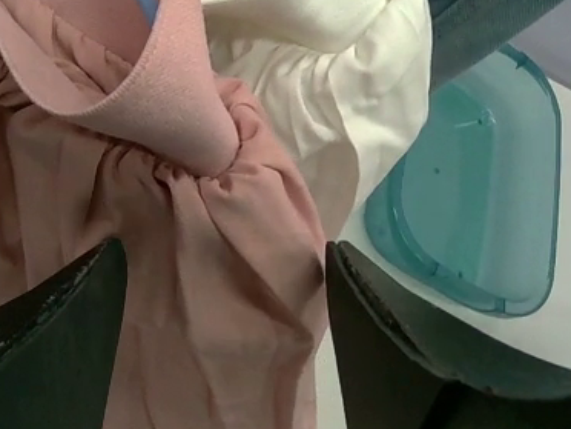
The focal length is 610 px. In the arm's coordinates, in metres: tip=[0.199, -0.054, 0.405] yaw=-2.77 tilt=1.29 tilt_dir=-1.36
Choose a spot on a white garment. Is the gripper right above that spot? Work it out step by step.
White garment: at (327, 31)
Spot straight below the gripper: (226, 253)
Gap right in the image ≈ 0.017 m
Gap up in the image ≈ 0.057 m
Image right, in the arm's axes = (cos(yaw), sin(yaw)) = (cos(-2.77), sin(-2.77)) = (-0.932, -0.363)
Image up, in the arm's axes = (-sin(yaw), cos(yaw)) = (0.363, -0.932)
Move = gap right · image right + gap up · image up = 0.017 · (-0.932, -0.363) + 0.057 · (0.363, -0.932) = (0.005, -0.059) m
Goal = tip + move = (0.199, -0.054) + (0.005, -0.059) = (0.204, -0.113) m
Length of the move = √(0.005² + (-0.059)²) = 0.059 m
Lined up (within 0.02 m)? 0.059 ≥ 0.02, so no
